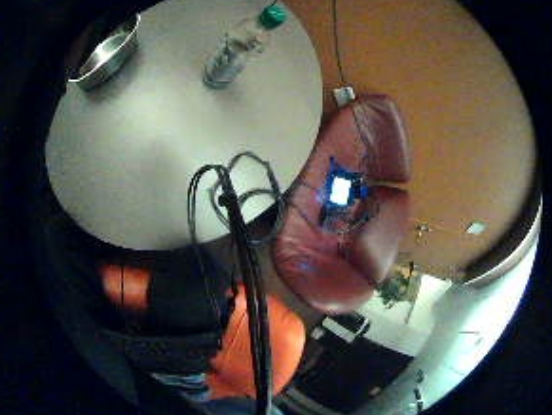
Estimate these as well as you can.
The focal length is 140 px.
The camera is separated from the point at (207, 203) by 0.287 meters.
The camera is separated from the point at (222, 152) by 0.283 meters.
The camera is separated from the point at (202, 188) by 0.274 meters.
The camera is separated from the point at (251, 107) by 0.293 meters.
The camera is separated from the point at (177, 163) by 0.234 meters.
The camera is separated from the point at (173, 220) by 0.250 meters.
